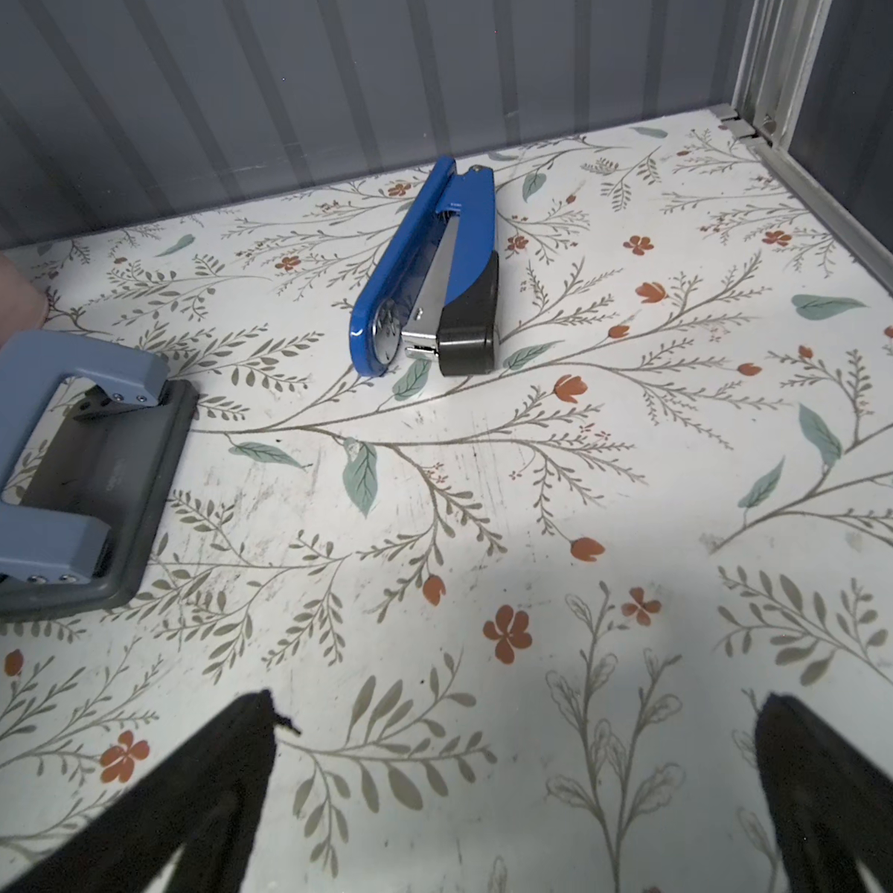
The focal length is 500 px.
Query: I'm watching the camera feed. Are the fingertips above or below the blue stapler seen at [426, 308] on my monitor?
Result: The fingertips appear below the blue stapler seen at [426, 308] in the shot.
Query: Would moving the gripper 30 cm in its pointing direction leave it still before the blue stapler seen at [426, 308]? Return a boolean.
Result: False
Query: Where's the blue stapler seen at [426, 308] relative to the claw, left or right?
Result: Left, as far as I can tell.
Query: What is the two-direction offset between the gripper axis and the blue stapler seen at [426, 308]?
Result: You'd move 4.6 cm left and 3.4 cm up.
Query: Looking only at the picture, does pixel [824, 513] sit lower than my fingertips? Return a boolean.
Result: False.
